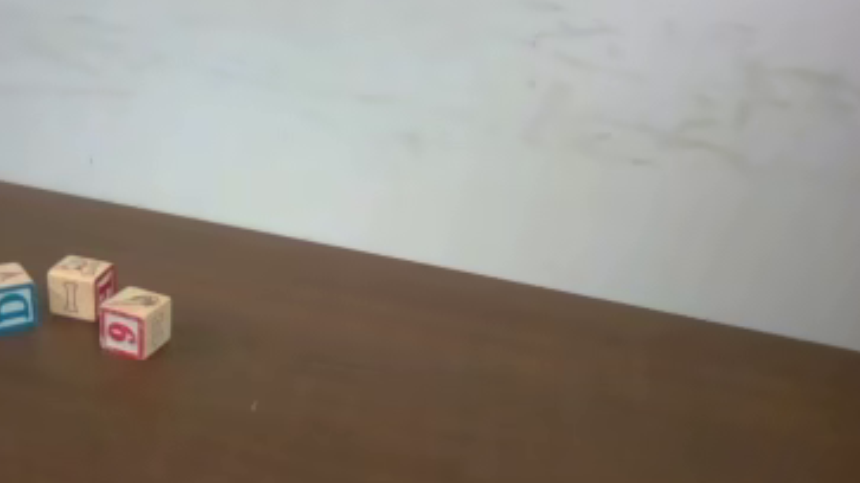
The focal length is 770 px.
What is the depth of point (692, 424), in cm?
48.0
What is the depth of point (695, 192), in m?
0.575
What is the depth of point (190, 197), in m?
0.655
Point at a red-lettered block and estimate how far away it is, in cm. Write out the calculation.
Position in the image: (136, 316)
Opposite edges: (98, 323), (171, 323)
Apparent size = 171 - 98 = 73 px
Real size ≈ 4.3 cm
Distance from the camera = focal length * real size / apparent size = 770 * 4.3 / 73 = 45.4 cm
